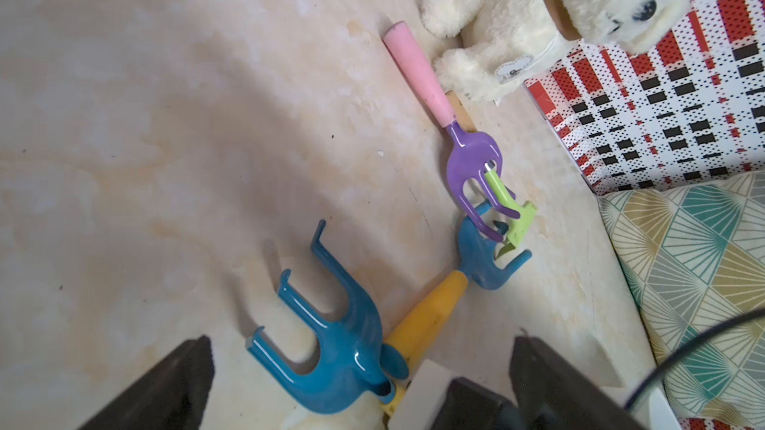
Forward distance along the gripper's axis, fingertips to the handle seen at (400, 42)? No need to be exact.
Roughly 0.26 m ahead of the tips.
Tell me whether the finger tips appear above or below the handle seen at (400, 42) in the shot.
The finger tips appear below the handle seen at (400, 42) in the shot.
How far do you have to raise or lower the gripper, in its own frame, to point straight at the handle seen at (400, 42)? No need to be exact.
Roughly 0.05 m up.
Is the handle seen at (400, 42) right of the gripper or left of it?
For the handle seen at (400, 42), it's right.
